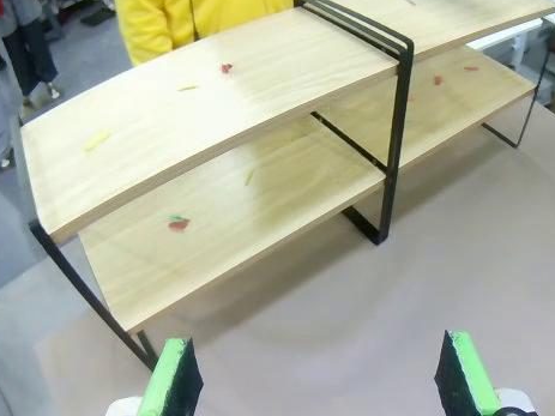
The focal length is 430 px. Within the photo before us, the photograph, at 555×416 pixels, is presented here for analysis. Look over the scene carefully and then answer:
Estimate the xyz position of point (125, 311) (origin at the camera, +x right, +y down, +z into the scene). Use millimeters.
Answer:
(-182, 120, 487)

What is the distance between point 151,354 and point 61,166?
1.129 feet

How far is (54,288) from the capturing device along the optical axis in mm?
1546

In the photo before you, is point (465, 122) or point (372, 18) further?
point (465, 122)

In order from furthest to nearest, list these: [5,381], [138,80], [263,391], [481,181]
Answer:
[5,381] → [481,181] → [263,391] → [138,80]

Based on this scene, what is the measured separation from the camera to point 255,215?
56.4 centimetres

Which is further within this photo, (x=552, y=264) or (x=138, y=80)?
(x=552, y=264)

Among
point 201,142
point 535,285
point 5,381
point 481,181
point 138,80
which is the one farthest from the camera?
point 5,381

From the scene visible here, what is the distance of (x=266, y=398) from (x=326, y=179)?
31.4 centimetres

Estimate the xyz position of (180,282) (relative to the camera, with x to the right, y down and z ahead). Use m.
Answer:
(-0.117, 0.088, 0.507)

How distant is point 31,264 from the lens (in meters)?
1.672

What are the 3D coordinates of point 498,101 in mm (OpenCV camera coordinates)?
(383, -192, 681)

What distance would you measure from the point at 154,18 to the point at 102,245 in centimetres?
38.9

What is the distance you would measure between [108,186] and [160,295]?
0.589 ft

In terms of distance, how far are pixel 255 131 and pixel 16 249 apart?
1.791 m

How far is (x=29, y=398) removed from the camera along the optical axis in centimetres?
125.8

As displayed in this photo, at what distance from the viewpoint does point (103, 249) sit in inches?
21.67

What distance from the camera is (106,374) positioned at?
598 millimetres

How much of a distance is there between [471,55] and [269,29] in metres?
0.481

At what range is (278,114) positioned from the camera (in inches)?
16.03

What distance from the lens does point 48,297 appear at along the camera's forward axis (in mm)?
1522

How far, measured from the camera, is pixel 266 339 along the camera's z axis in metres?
0.617

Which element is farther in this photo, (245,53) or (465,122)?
(465,122)
